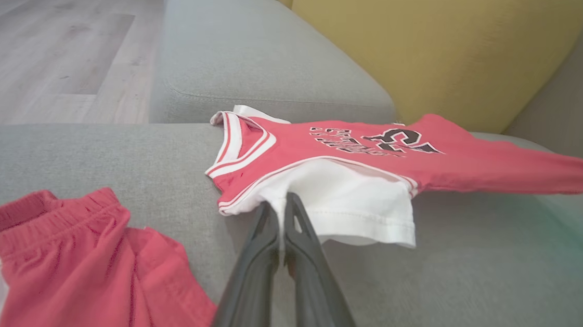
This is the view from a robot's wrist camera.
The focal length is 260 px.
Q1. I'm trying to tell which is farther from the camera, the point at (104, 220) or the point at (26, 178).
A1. the point at (26, 178)

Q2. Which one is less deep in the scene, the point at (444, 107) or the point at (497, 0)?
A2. the point at (497, 0)

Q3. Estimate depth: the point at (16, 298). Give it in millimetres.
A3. 108 millimeters

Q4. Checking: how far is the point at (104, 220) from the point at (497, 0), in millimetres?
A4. 695 millimeters

